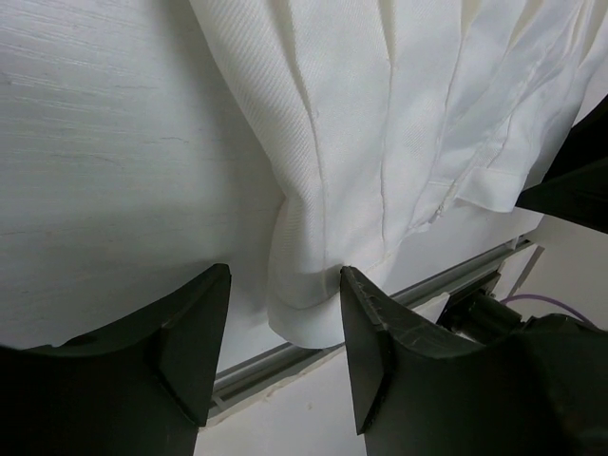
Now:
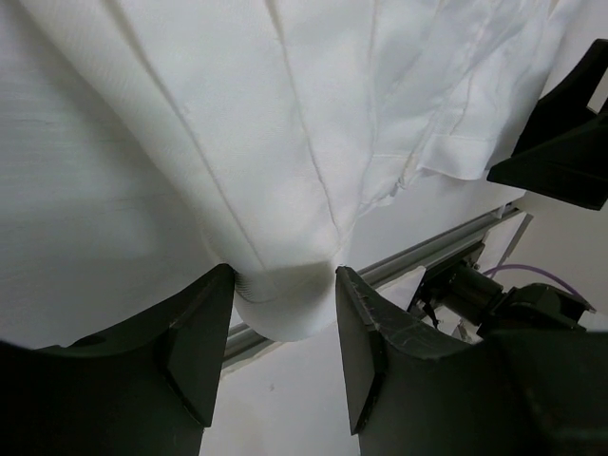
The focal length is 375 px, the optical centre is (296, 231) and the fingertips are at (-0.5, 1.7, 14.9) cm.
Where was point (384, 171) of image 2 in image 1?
[429, 197]
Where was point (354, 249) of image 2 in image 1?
[395, 271]
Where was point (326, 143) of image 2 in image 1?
[396, 161]
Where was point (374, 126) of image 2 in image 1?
[438, 151]
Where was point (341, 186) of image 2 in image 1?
[397, 204]
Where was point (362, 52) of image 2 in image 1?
[445, 83]
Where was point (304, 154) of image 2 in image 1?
[377, 168]
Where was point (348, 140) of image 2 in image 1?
[413, 161]
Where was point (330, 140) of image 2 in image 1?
[399, 158]
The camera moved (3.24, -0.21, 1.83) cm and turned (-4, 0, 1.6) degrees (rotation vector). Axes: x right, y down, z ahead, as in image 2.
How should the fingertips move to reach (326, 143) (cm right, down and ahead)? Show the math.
Same point in image 1: (396, 161)
Lens distortion: small
Corrected for the turn = (396, 161) rotated by (4, 0, -1.6) degrees = (395, 131)
Shift in x = 395 - 326 = 69 px
Pixels from centre = 395 - 296 = 99 px
Depth = (focal length · move right - pixels from centre · move ahead) / shift = (375 · 3.24 - 99 · 1.83) / 69 = (1215 - 181.17) / 69 = 1033.83 / 69 = 15.0 cm
Right of the camera = (x - centre x) · depth / focal length = (326 - 296) · 15.0 / 375 = 1.2 cm
Down from the camera = (y - centre y) · depth / focal length = (143 - 231) · 15.0 / 375 = -3.5 cm
Offset = (right, down, depth) - fingertips = (1.2, -3.5, 15.0) - (-0.5, 1.7, 14.9) = (1.7, -5.2, 0.1) cm
Between the fingers? no
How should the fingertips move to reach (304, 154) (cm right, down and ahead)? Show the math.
Same point in image 1: (377, 168)
Lens distortion: small
Corrected for the turn = (377, 168) rotated by (4, 0, -1.6) degrees = (376, 138)
Shift in x = 376 - 304 = 72 px
Pixels from centre = 376 - 296 = 80 px
Depth = (focal length · move right - pixels from centre · move ahead) / shift = (375 · 3.24 - 80 · 1.83) / 72 = (1215 - 146.4) / 72 = 1068.6 / 72 = 14.8 cm
Right of the camera = (x - centre x) · depth / focal length = (304 - 296) · 14.8 / 375 = 0.3 cm
Down from the camera = (y - centre y) · depth / focal length = (154 - 231) · 14.8 / 375 = -3.0 cm
Offset = (right, down, depth) - fingertips = (0.3, -3.0, 14.8) - (-0.5, 1.7, 14.9) = (0.8, -4.7, -0.1) cm
Between the fingers? no
